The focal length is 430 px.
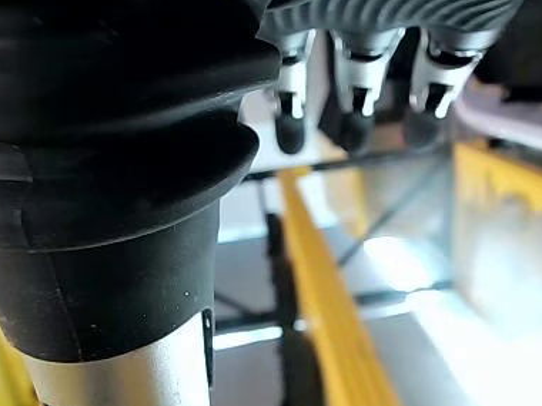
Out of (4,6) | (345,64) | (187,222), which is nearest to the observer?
(4,6)

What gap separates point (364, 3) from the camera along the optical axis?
9.6 cm

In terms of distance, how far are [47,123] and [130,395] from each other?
0.180ft

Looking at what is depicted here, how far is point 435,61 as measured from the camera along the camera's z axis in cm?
15.1

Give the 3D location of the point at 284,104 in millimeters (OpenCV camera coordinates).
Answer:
(6, -40, 177)

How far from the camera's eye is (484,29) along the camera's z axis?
0.114 metres

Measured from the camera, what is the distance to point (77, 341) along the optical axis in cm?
7.5

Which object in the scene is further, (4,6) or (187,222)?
(187,222)

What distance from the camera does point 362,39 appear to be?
14.5 cm

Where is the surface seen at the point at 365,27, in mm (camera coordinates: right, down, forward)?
(24, -45, 110)

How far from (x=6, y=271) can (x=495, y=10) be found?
117mm

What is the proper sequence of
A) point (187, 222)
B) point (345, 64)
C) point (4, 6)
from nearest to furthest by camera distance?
point (4, 6)
point (187, 222)
point (345, 64)

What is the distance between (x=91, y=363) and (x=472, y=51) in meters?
0.134

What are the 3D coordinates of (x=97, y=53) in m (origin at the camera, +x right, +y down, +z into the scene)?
(-0.020, -0.017, 0.051)

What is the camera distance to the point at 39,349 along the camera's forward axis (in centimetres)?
7.7

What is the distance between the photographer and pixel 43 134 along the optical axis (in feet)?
0.173

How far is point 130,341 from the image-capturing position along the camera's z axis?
3.06 inches

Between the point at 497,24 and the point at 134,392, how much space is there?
0.123 metres

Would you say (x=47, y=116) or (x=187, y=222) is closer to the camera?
(x=47, y=116)

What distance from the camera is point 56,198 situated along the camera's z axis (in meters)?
0.059

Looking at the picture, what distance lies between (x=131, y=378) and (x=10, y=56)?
0.190 feet

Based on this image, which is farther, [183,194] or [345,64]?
[345,64]

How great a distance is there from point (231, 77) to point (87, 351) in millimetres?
53
